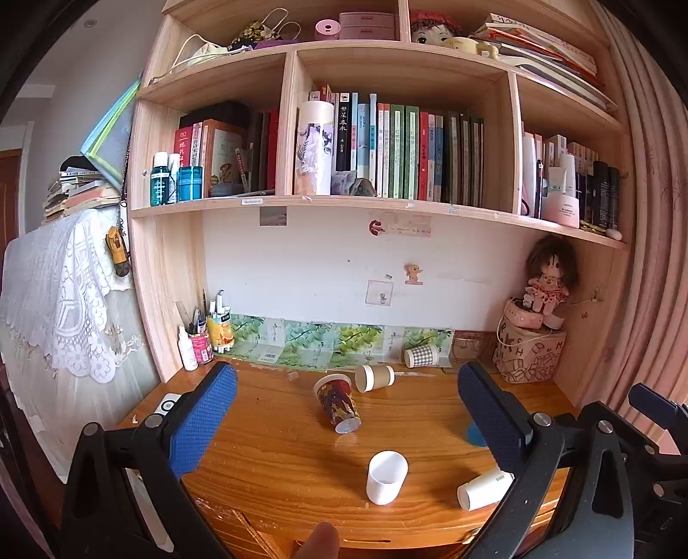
### what is distance of the point at 480,141 to the camera
44.6 cm.

### how far the point at 338,151 from the point at 369,425
57.4 cm.

### Can you tell me whether the point at 338,151 or the point at 396,264 is closer to the camera?
The point at 338,151.

